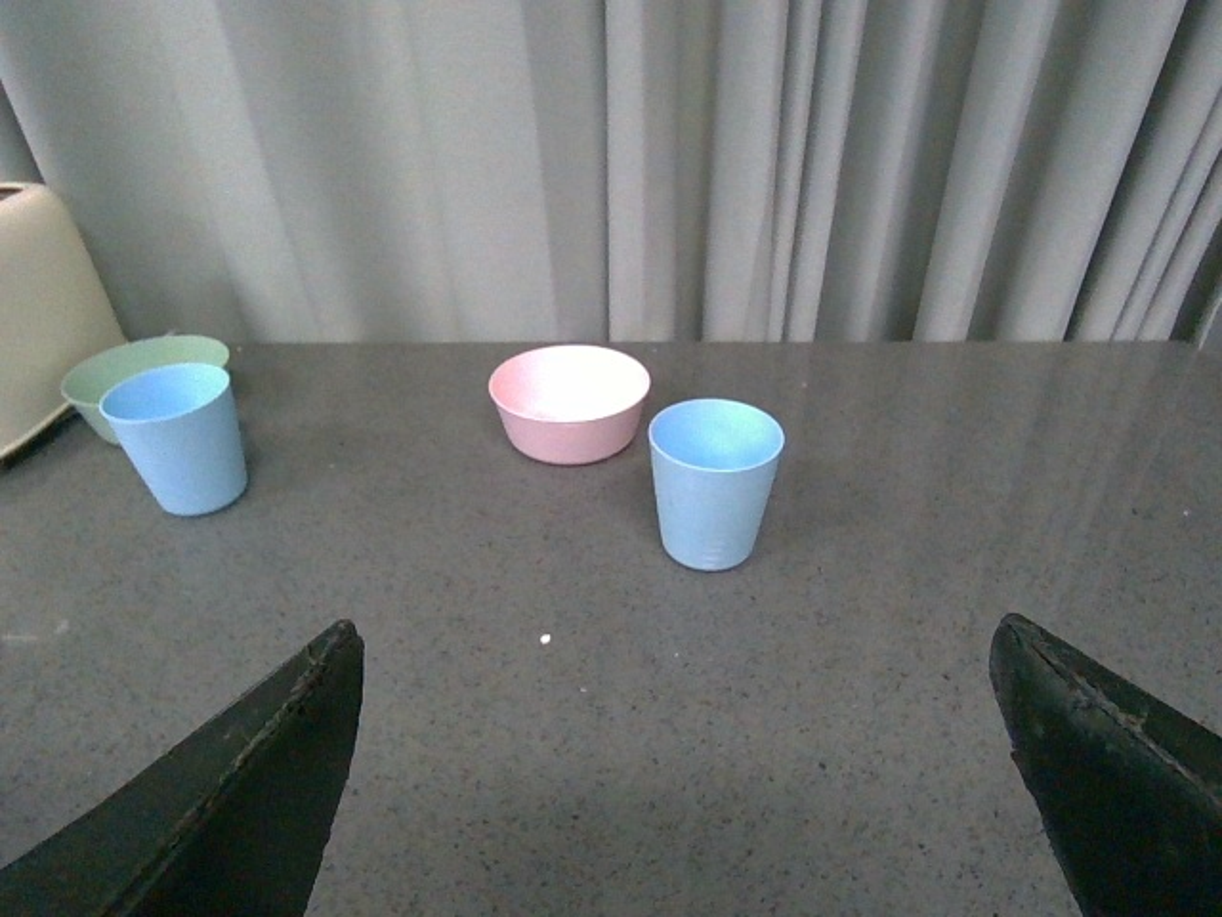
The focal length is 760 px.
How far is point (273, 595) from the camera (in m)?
0.447
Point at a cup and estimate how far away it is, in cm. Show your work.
Position in the image: (715, 447)
Edge pixels: (716, 400), (716, 570)
Span in pixels = 570 - 400 = 170 px
Physical span ≈ 10.5 cm
Depth = focal length · physical span / span in pixels = 760 · 10.5 / 170 = 46.9 cm
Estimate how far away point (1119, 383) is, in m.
0.675
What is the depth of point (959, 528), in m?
0.498
